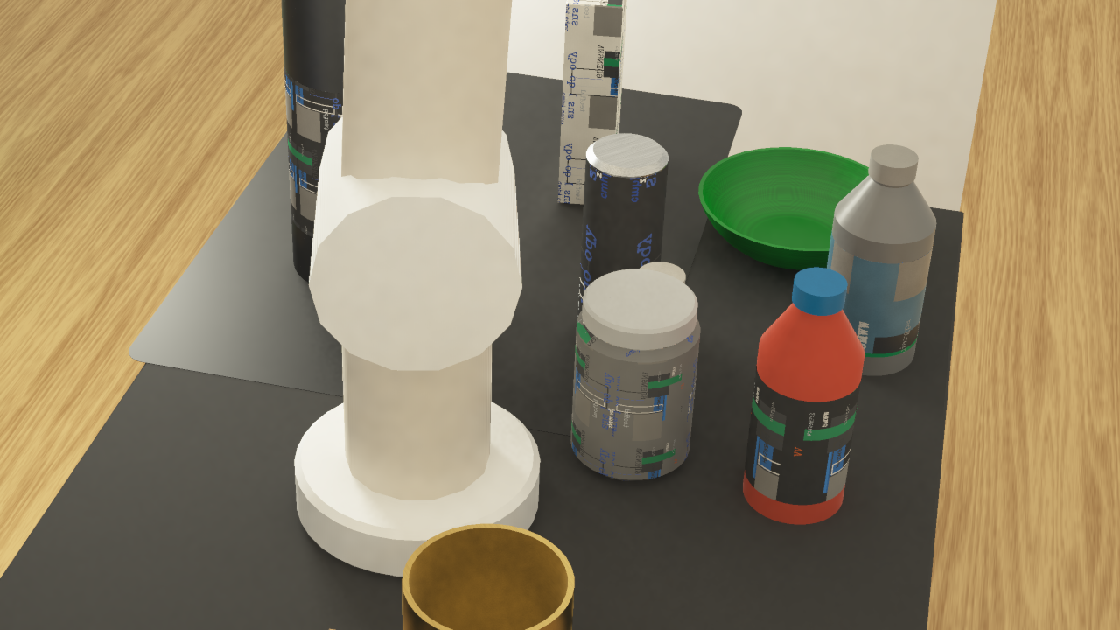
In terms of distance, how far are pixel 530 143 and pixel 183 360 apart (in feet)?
1.231

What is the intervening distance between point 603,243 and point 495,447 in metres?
0.180

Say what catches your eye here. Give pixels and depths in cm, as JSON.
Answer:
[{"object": "jar", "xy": [634, 374], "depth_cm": 114.9}, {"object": "box", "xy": [589, 86], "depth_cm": 141.2}]

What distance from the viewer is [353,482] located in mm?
1136

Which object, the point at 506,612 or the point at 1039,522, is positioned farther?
the point at 1039,522

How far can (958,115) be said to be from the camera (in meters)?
1.806

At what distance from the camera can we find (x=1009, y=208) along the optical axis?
119.21 inches

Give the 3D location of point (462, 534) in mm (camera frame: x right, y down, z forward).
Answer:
(-46, 104, 937)

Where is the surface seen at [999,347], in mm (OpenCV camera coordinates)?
(605, 45, 2718)

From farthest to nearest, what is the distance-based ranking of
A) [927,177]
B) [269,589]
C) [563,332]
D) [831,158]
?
[927,177] → [831,158] → [563,332] → [269,589]

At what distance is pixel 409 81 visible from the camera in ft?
3.202

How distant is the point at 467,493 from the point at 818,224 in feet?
1.424

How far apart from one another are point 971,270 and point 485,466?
6.072ft

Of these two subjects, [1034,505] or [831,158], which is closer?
[831,158]

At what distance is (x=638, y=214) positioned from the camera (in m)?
1.264

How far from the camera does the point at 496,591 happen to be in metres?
0.961

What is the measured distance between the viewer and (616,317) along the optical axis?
1146mm

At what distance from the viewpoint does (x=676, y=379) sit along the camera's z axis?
3.807ft
